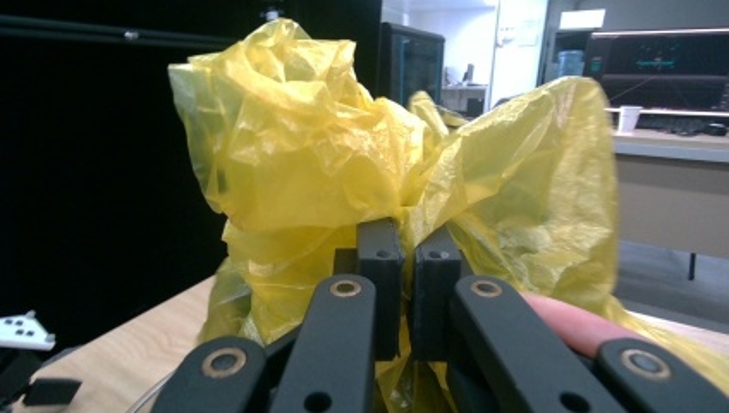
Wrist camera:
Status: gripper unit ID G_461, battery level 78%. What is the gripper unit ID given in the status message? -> G_461
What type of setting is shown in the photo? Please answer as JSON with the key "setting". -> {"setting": "indoor office or workspace"}
Need to know the nearer one: the point at 549,246 or the point at 645,171. -> the point at 549,246
Can you tell if the bag at 379,172 is closer to the camera than the point at 557,310? True or false? -> false
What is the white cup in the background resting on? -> The white cup is resting on a desk in the background.
Depth estimate for the point at 385,155, please. -> roughly 3.9 inches
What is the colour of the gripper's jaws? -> Black
